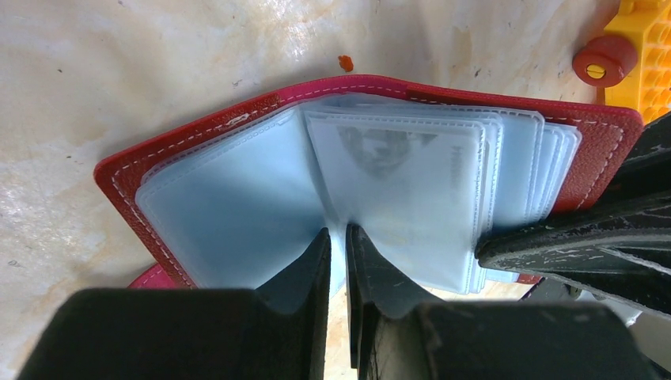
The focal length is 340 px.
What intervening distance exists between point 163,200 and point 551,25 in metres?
0.20

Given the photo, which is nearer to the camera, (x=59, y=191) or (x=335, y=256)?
(x=59, y=191)

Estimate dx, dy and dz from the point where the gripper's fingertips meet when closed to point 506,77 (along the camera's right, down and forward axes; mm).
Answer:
(85, -77, 25)

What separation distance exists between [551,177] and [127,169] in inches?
4.86

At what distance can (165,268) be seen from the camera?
0.11 meters

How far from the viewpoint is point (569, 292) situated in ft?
1.27

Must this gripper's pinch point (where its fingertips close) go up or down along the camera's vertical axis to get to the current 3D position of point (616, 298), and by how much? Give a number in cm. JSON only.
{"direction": "down", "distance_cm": 2.0}

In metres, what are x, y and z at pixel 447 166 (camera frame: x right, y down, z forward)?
(0.033, -0.007, 0.106)

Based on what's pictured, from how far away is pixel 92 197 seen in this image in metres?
0.10

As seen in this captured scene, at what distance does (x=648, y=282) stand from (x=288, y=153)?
0.454 feet

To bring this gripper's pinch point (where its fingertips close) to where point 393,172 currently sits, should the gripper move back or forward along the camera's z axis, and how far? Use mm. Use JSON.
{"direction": "back", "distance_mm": 33}

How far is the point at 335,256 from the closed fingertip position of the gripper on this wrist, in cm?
1.0

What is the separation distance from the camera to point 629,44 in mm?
180

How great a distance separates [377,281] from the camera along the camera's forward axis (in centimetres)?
9.2

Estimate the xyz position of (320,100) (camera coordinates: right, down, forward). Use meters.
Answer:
(-0.007, -0.030, 0.114)

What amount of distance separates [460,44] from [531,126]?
0.07 metres

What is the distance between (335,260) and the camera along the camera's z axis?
0.493 ft

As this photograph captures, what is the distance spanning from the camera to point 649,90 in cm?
20.4

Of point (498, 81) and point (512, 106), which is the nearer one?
point (512, 106)

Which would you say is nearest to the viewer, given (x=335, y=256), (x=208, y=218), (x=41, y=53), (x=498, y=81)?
(x=41, y=53)

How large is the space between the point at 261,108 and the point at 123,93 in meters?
0.04

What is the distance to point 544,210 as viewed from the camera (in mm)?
111

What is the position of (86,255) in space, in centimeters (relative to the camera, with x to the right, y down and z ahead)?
(-8.0, 2.1, 10.7)

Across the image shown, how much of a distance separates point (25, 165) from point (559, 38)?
234 millimetres

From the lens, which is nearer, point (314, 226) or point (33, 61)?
point (33, 61)

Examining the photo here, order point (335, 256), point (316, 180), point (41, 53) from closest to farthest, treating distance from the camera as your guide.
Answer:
point (41, 53) < point (316, 180) < point (335, 256)

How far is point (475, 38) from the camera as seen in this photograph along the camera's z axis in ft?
0.50
